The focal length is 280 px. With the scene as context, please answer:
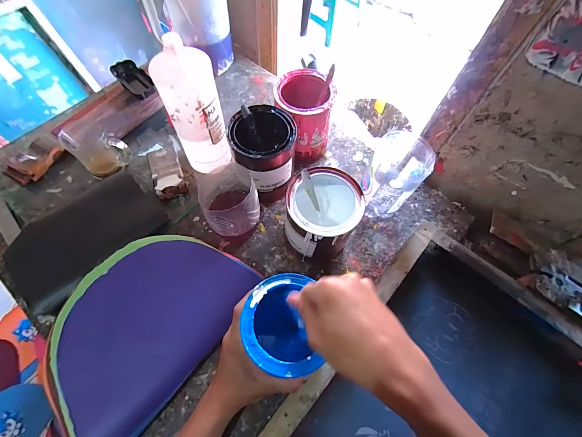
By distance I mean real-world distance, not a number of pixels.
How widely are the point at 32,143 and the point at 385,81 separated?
177.5 centimetres

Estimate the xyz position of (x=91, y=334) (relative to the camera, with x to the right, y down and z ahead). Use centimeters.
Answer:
(-29.2, 16.9, 41.4)

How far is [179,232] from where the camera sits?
518 millimetres

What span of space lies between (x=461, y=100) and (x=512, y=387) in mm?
463

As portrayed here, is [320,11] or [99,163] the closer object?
[99,163]

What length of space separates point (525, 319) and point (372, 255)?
24.7 cm

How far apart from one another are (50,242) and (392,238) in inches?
23.14

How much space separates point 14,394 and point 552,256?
1.521 m

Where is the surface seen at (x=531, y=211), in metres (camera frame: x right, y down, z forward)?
(0.459, -0.013, 0.541)

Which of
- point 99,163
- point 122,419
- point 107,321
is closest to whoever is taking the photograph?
point 122,419

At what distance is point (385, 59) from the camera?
183.7 cm

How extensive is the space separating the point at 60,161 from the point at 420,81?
1906 millimetres

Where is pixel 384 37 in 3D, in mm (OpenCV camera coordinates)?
(624, -1202, 1887)

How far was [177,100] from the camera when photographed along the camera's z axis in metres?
0.398

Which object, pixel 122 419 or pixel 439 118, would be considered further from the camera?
pixel 439 118

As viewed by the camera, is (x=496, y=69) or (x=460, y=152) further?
(x=460, y=152)

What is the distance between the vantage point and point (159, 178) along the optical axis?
1.703ft

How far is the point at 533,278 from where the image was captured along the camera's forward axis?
0.460 meters

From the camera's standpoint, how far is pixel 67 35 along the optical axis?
1212mm

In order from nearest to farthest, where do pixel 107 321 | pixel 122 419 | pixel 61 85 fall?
1. pixel 122 419
2. pixel 107 321
3. pixel 61 85

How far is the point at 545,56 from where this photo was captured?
38.2 cm

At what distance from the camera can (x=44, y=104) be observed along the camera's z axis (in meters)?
1.154

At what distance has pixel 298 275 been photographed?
1.153 ft
